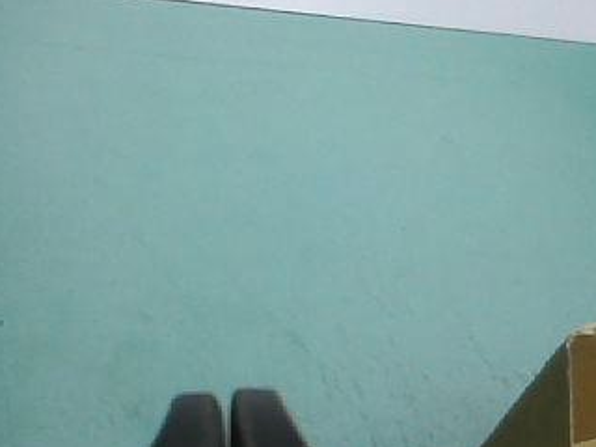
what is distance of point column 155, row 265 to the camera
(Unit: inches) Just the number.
18.4
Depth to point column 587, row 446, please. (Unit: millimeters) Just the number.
487
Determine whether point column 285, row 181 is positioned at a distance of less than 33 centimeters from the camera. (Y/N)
N.
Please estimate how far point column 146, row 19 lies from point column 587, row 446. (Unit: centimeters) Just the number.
36.0
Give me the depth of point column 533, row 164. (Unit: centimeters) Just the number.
62.0
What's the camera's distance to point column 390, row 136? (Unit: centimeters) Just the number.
59.1
